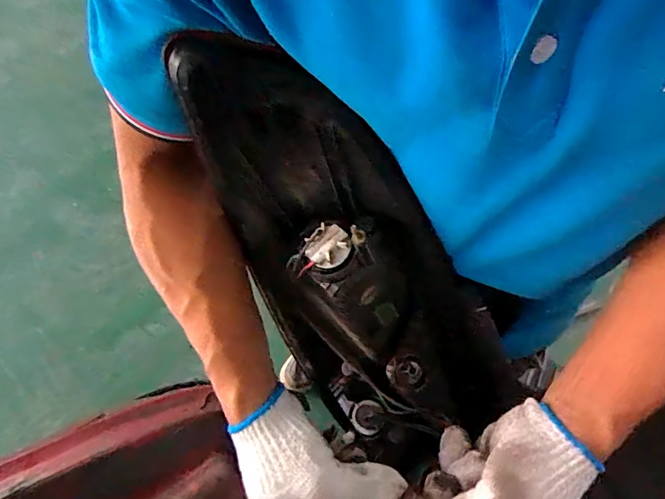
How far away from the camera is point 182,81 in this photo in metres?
0.267

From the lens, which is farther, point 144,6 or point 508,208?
point 508,208

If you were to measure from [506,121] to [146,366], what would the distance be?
1356 mm

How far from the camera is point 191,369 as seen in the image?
144.7 cm

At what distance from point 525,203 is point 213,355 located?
0.786ft

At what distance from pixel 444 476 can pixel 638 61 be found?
11.88 inches

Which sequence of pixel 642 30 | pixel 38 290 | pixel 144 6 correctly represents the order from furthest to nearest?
1. pixel 38 290
2. pixel 144 6
3. pixel 642 30

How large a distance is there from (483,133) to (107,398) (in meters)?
1.317

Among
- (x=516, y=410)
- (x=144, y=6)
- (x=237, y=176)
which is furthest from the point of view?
(x=516, y=410)

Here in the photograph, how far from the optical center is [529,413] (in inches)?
13.91

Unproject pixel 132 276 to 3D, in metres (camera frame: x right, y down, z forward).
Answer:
(-0.702, 0.096, 1.644)

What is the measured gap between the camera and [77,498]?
364 mm

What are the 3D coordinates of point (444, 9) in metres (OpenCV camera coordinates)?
(0.044, -0.095, 0.186)

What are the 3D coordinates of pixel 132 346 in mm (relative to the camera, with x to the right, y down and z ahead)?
(-562, 273, 1321)

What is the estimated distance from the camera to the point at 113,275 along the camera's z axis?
159.6cm

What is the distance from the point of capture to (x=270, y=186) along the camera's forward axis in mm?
347

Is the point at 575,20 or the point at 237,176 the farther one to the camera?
the point at 237,176

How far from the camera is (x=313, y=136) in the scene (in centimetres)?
31.1

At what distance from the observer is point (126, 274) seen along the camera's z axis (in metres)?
1.634

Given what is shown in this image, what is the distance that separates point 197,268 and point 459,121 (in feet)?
0.713

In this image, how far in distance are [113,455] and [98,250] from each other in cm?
134.6

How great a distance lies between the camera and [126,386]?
1313 mm
